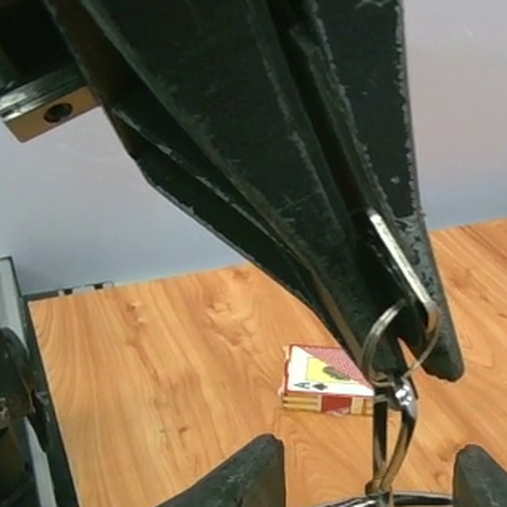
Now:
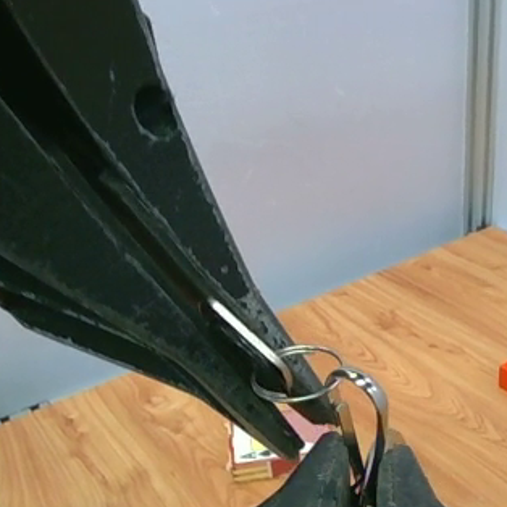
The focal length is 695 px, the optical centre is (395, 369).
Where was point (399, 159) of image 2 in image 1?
out of view
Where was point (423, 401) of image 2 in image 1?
[483, 369]
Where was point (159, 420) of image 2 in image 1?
[218, 328]
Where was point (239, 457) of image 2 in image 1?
[292, 384]
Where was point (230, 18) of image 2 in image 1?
out of view
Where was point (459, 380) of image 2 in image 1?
out of view
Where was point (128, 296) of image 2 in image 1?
moved
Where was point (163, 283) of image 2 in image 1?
moved
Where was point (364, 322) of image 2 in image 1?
hidden
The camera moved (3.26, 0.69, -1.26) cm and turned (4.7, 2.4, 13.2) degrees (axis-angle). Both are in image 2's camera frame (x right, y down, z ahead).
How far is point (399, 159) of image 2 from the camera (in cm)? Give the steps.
Same point in image 1: out of view, so can't triangulate
Depth ≈ 91.2 cm
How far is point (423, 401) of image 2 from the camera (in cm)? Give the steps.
Same point in image 1: (483, 369)
Lens distortion: small
With the camera's turn undone = (483, 369) rotated by (-4.7, -2.4, -13.2) degrees = (458, 409)
Shift in x = 458 − 423 = 35 px
Pixels from centre = 458 − 395 = 63 px
Depth = (focal length × move right − pixels from centre × move ahead) ÷ shift = (695 × 3.26 − 63 × (-1.26)) ÷ 35 = (2265.7 − (-79.38)) ÷ 35 = 2345.08 ÷ 35 = 67.0 cm
